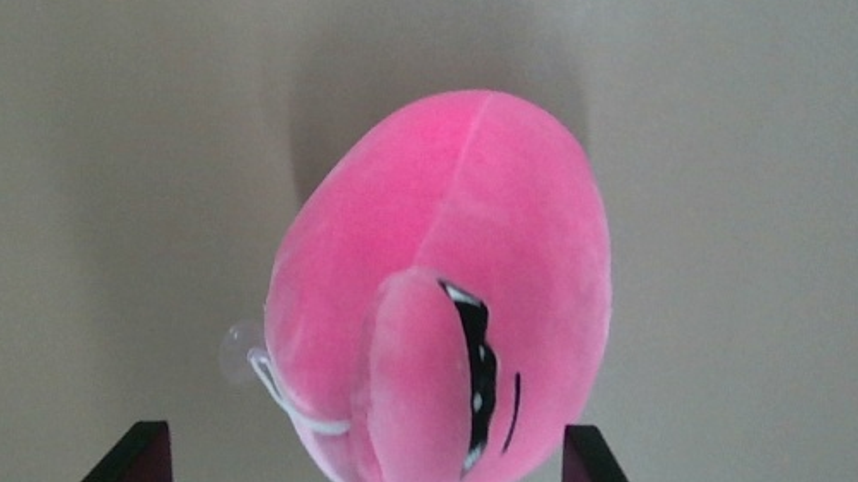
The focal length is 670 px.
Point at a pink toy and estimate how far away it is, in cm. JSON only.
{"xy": [436, 314], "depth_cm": 16.4}
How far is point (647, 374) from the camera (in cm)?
34.7
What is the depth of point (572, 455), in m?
0.139
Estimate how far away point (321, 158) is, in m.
0.339
